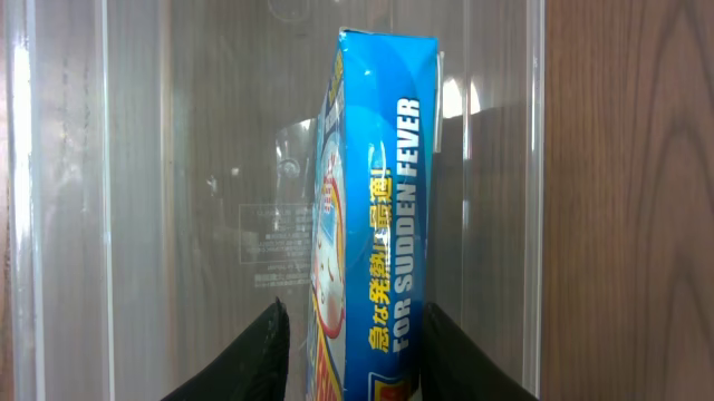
When the spot at pixel <521, 369> and the spot at pixel <141, 299> are compared by distance to the camera, the closer is the spot at pixel <141, 299>.
In camera coordinates, the spot at pixel <464, 125> has a depth of 21.6 centimeters.
With the spot at pixel <38, 198> set to zero depth, the spot at pixel <497, 50> sits at 6.5 centimeters.
Measured point to point, the spot at pixel <464, 125> and the spot at pixel <519, 49> are 6.3 centimeters apart.
The spot at pixel <519, 49> appears at a camera distance of 22.5 centimeters.
In camera coordinates, the spot at pixel <464, 136> has a depth of 21.6 centimeters.
